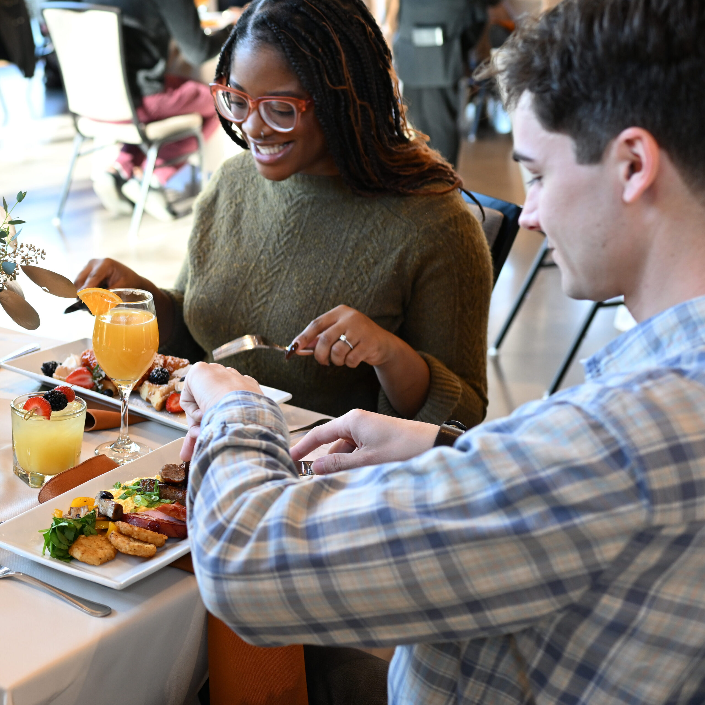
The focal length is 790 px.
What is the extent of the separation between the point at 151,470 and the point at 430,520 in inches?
25.1

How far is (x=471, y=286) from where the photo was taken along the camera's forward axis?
156 cm

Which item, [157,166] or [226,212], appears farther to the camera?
[157,166]

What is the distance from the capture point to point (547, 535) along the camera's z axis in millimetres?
559

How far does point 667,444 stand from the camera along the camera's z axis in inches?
21.6

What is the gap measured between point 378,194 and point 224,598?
112 cm

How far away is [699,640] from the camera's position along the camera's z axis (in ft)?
1.97

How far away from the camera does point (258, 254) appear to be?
1.71 meters

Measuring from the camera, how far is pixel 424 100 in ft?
17.2

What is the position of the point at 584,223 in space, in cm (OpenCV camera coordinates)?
(19, -11, 65)

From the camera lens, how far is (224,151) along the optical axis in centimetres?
507

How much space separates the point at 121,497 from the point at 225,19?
226 inches

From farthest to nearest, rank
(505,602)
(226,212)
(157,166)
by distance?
(157,166)
(226,212)
(505,602)

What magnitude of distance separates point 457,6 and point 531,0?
2523mm

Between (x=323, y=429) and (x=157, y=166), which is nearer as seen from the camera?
(x=323, y=429)

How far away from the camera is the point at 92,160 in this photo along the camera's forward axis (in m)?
6.27

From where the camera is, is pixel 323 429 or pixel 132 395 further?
pixel 132 395

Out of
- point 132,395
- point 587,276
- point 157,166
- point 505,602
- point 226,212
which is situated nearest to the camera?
point 505,602

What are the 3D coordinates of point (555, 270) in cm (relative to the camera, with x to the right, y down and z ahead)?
(122, -49, 473)

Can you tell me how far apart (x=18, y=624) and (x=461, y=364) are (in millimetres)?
975

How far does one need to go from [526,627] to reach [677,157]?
1.27ft

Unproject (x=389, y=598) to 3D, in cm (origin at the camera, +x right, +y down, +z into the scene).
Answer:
(3, 19, 60)

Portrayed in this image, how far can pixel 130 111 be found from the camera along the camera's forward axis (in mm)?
4324
